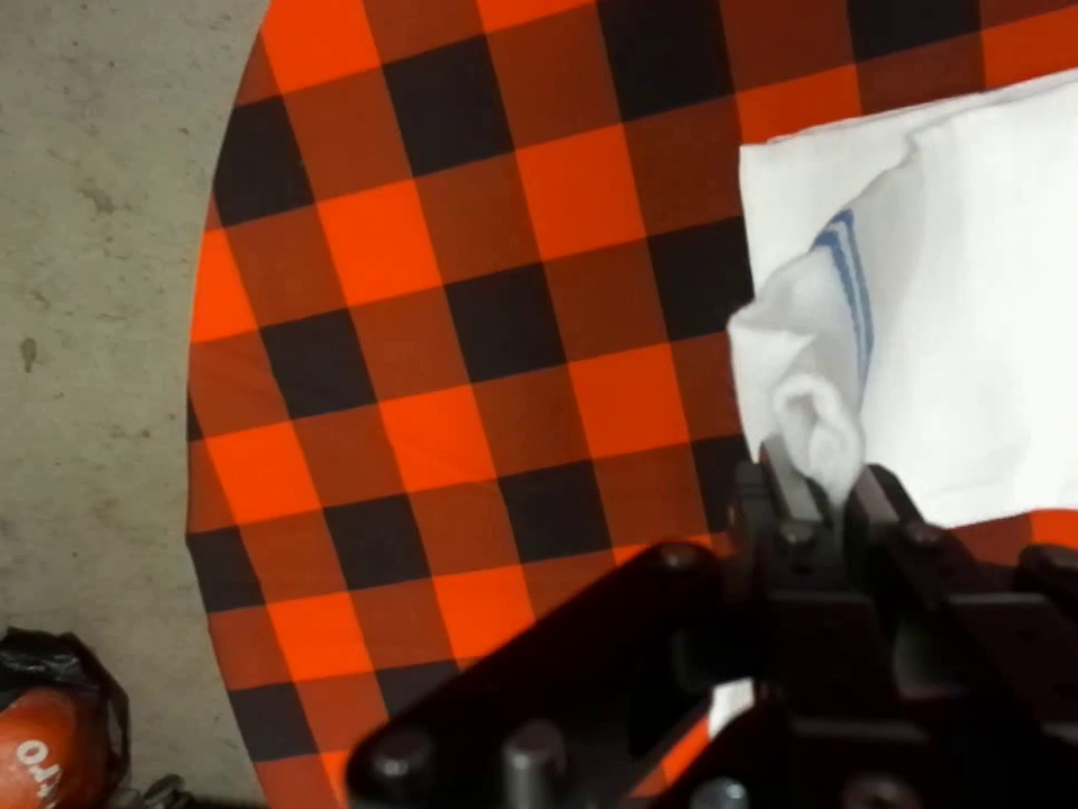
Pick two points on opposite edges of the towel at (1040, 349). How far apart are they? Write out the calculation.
Real size ≈ 14.7 cm
Edges: (1026, 83), (1049, 507)
Size in the image = √((1049 − 1026)² + (507 − 83)²) = 425 px
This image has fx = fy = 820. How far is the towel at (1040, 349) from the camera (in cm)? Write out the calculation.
Depth = focal length × real size / size in the image = 820 × 14.7 / 425 = 28.4 cm
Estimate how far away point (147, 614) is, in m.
1.368
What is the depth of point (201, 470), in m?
0.362
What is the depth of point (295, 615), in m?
0.377
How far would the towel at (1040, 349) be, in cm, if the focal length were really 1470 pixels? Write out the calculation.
Depth = focal length × real size / size in the image = 1470 × 14.7 / 425 = 50.8 cm
